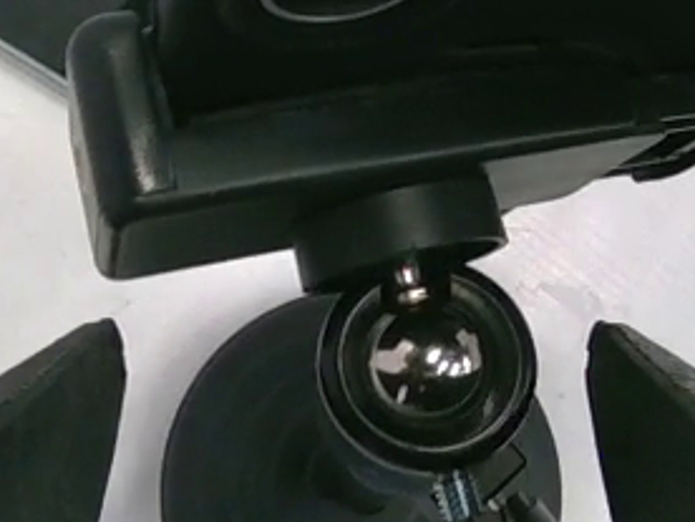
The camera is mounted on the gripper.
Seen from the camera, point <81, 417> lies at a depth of 0.136 m.
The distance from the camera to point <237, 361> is 0.281 m.
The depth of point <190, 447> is 0.274 m.
